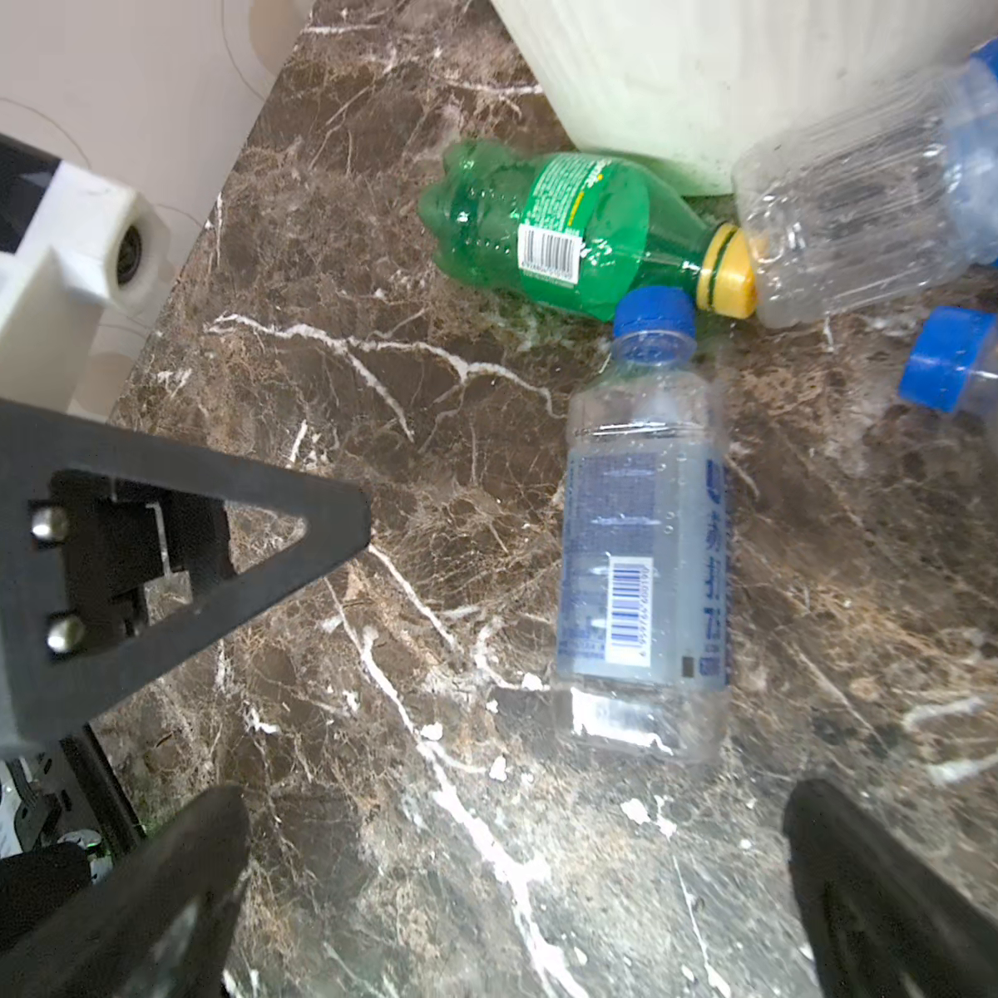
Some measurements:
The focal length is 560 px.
Moving the Pocari Sweat bottle seen at <642, 621> toward the green bottle seen at <564, 226>: up or down, as seen in the picture?
A) down B) up
B)
Would the Pocari Sweat bottle seen at <642, 621> be narrow enough for fingers opened to 5 inches?
A) Yes B) No
A)
